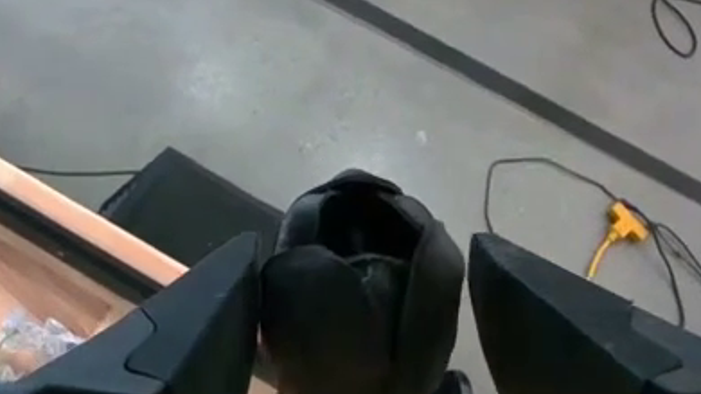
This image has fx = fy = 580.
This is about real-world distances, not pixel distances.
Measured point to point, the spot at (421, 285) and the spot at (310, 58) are 1.55 metres apart.
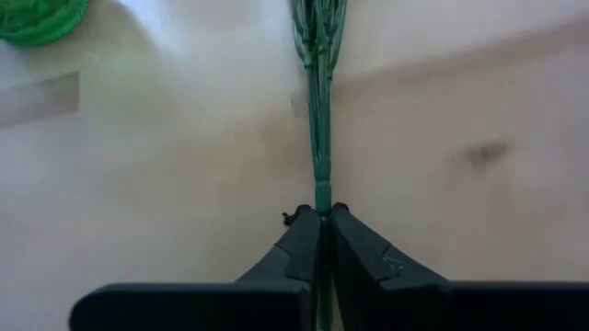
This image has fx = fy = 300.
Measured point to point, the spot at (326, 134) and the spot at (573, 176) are 0.08 metres apart.
